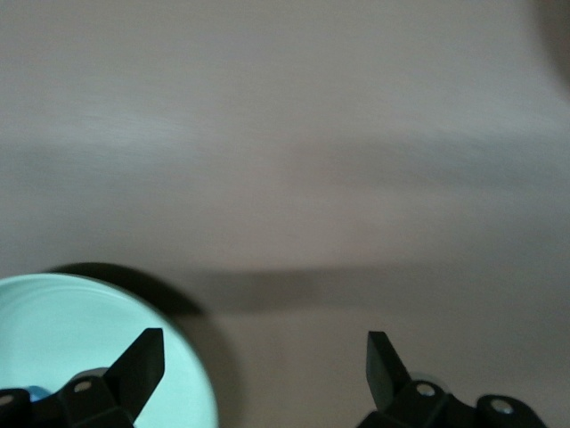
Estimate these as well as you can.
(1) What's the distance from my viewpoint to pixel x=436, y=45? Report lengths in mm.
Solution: 203 mm
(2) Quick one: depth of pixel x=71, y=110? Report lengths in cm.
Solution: 21.8 cm
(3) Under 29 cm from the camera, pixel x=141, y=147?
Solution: yes
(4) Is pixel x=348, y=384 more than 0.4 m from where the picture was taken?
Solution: no
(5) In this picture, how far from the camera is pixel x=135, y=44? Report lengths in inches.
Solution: 8.2 in
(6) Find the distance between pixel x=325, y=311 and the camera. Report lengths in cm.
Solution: 23.7 cm
